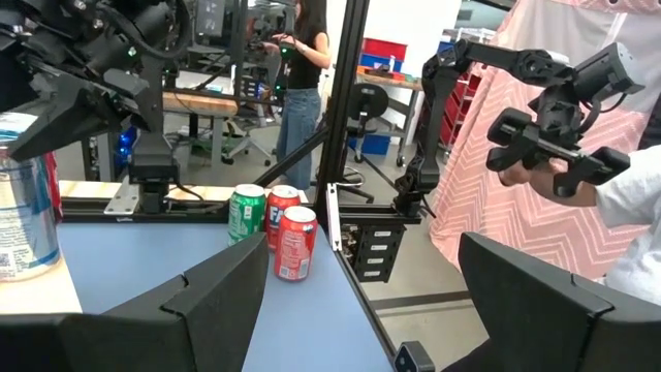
Distance from the fingertips to the silver-and-blue can: 33.4 cm.
